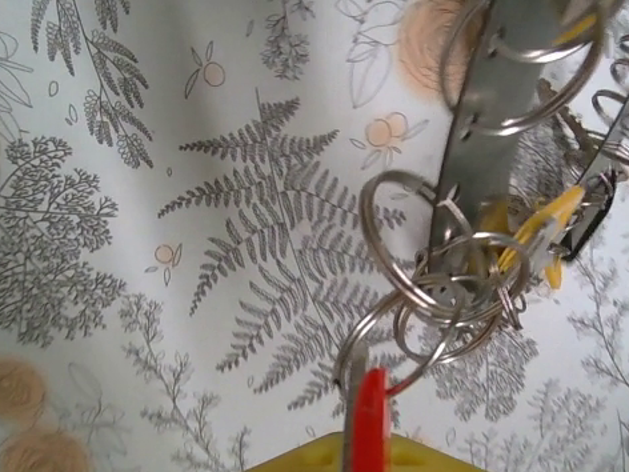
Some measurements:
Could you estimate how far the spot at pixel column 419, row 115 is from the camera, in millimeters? It's roughly 211mm from the lens.
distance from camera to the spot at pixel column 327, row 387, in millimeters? Estimated at 237mm.
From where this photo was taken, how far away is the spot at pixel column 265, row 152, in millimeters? I'd estimate 210mm.
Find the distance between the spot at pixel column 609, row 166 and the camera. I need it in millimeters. 215mm from the camera.
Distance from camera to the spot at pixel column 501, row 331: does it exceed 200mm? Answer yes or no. yes
